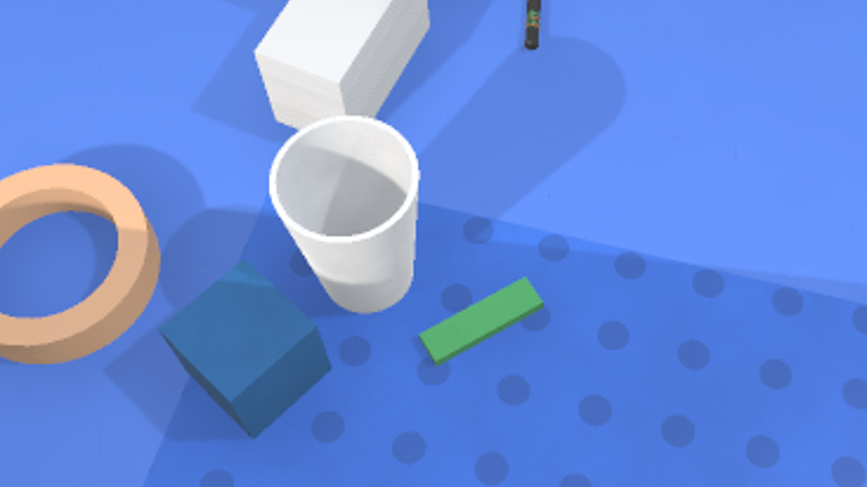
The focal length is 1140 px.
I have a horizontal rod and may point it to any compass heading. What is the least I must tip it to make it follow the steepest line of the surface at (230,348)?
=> 0 deg
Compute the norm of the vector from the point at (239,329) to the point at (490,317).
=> 127 millimeters
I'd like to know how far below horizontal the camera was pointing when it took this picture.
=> 61 deg
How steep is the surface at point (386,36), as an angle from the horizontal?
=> 89 deg
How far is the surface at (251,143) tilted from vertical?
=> 90 deg
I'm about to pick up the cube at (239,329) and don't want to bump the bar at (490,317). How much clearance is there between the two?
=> 47 millimeters
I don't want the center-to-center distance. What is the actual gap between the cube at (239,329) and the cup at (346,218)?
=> 20 millimeters
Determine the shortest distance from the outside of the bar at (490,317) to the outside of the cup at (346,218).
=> 24 millimeters
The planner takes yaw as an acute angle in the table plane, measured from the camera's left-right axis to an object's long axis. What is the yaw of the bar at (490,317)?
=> 29 deg
